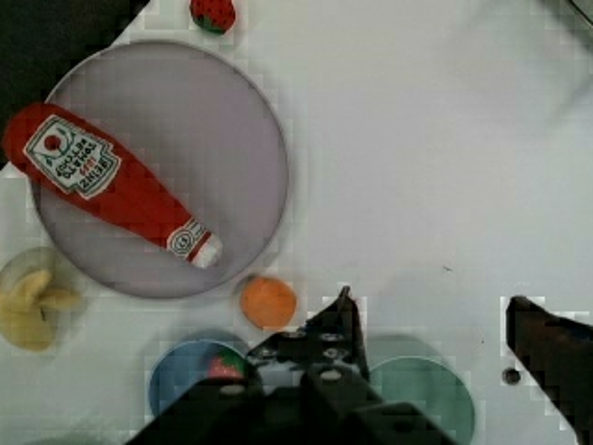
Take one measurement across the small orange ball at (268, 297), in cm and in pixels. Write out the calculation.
Real size ≈ 5.0 cm
Edges: (268, 277), (268, 329)
Apparent size = 329 - 277 = 52 px
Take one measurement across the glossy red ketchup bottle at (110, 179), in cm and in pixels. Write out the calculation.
Real size ≈ 6.3 cm
Edges: (90, 212), (128, 152)
Apparent size = sqrt((128 - 90)^2 + (212 - 152)^2) = 71 px
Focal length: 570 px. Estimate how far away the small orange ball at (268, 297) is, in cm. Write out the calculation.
Distance = focal length * real size / apparent size = 570 * 5.0 / 52 = 54.8 cm
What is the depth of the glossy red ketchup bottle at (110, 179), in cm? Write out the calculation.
Distance = focal length * real size / apparent size = 570 * 6.3 / 71 = 50.6 cm
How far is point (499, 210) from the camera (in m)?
0.58
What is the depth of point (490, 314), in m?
0.58
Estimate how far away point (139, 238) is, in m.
0.56
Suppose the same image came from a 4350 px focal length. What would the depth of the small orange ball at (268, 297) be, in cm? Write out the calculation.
Distance = focal length * real size / apparent size = 4350 * 5.0 / 52 = 418.3 cm
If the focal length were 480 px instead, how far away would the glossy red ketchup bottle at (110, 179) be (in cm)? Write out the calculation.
Distance = focal length * real size / apparent size = 480 * 6.3 / 71 = 42.6 cm
